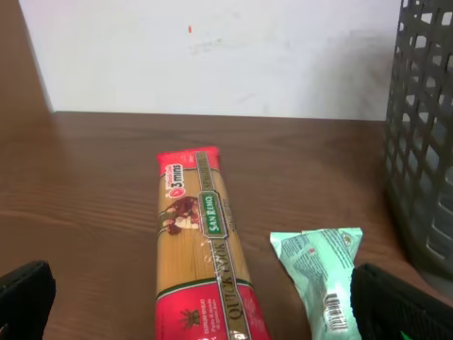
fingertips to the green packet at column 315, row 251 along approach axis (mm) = 133
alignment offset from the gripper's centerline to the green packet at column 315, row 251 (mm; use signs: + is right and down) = 98, 105
